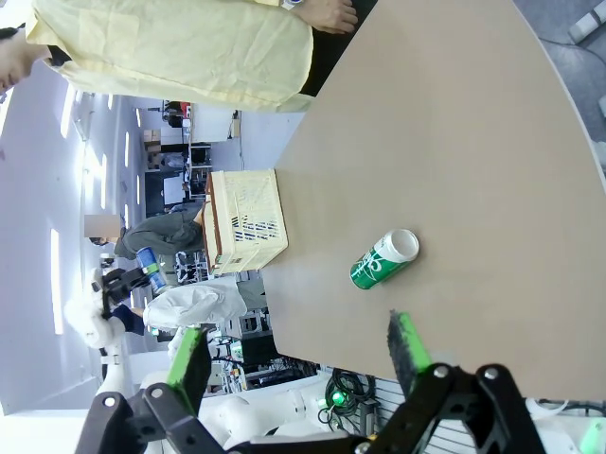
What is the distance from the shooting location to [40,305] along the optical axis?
8.107 feet

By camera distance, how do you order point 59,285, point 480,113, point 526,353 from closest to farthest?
point 526,353 < point 480,113 < point 59,285

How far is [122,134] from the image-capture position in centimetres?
467.4

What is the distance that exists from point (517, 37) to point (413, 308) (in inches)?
15.51

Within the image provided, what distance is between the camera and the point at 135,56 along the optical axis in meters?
0.607

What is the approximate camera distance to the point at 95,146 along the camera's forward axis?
14.318 feet

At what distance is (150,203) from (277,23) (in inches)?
182.70

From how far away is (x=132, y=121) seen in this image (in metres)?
4.732

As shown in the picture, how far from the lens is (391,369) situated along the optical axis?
549mm

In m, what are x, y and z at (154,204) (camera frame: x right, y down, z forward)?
(-2.206, -0.439, 4.759)

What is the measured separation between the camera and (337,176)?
67.0 cm

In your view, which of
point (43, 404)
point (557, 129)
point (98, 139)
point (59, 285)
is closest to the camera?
point (557, 129)

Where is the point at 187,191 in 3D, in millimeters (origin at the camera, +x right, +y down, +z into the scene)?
(-1684, -622, 4754)

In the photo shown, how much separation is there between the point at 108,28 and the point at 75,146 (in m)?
4.317

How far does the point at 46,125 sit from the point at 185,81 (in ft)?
11.674

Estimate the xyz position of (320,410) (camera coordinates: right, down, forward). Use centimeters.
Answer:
(5.6, 54.9, 96.6)

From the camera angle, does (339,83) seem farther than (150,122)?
No

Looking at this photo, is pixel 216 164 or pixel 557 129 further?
pixel 216 164

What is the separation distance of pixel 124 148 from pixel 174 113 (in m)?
1.010

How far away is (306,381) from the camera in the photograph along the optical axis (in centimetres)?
212.8

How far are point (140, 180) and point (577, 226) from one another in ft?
17.813

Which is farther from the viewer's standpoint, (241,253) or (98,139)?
(98,139)

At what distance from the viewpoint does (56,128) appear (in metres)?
3.192
